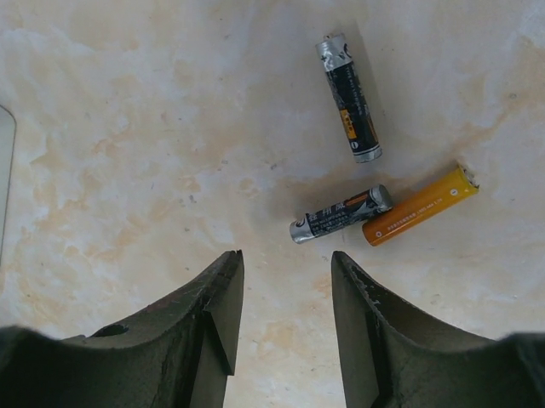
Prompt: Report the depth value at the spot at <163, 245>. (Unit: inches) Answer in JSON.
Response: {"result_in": 7.8}

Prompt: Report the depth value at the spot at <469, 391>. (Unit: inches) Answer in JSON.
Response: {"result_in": 1.6}

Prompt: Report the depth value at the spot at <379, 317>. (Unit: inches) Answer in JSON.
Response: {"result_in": 3.1}

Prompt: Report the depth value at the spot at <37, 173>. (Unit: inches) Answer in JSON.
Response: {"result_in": 8.2}

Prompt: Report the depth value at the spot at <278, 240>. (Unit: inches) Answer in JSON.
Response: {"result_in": 6.6}

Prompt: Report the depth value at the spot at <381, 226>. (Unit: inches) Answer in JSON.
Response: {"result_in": 5.3}

